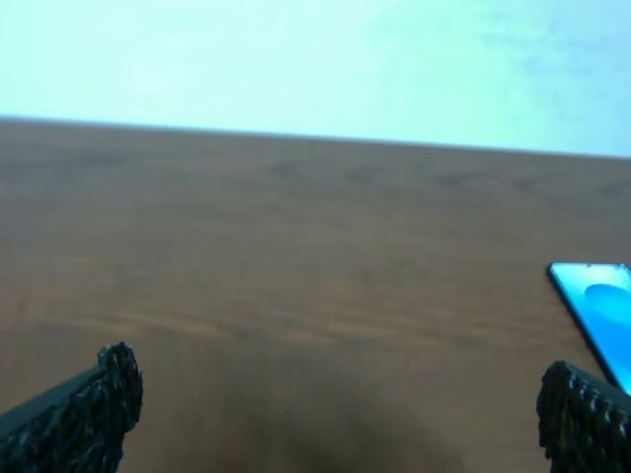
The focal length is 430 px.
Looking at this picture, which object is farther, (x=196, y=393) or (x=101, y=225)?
(x=101, y=225)

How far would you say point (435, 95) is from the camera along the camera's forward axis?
1.783 feet

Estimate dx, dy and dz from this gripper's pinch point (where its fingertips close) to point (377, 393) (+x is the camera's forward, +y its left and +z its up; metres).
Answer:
(0.174, -0.035, -0.066)

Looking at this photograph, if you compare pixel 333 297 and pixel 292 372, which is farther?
pixel 333 297

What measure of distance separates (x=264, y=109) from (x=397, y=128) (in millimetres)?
179

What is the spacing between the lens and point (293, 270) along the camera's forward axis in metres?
0.361

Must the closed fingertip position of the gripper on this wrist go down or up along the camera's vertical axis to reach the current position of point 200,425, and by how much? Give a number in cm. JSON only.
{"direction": "down", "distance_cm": 7.5}

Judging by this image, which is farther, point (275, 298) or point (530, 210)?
point (530, 210)

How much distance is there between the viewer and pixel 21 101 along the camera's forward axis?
0.576m

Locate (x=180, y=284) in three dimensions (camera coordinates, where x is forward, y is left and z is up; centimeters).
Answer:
(34.2, 10.5, -3.8)

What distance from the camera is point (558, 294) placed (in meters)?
0.347

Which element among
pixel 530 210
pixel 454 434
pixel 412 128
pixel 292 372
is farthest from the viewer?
pixel 412 128

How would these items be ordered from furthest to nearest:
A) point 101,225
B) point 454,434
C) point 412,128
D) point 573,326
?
point 412,128, point 101,225, point 573,326, point 454,434

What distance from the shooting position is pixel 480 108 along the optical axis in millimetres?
552

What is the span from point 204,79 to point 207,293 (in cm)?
32.7

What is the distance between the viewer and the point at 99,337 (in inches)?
11.73

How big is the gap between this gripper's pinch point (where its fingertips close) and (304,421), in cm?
17.5

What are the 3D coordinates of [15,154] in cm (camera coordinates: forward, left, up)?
(50.2, 34.1, 9.4)

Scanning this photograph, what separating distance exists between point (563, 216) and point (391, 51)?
0.911 feet

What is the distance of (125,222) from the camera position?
405 mm

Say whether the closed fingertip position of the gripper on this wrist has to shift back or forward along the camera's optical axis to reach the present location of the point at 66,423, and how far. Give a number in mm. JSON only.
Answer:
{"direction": "back", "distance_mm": 18}

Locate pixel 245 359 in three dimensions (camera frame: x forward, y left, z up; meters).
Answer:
(0.287, 0.046, -0.082)

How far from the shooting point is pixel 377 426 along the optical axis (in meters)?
0.252

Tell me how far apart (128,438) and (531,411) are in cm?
24.1

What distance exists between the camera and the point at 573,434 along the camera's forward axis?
0.271 feet

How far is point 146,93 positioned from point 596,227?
0.557 m

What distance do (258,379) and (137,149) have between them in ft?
1.199
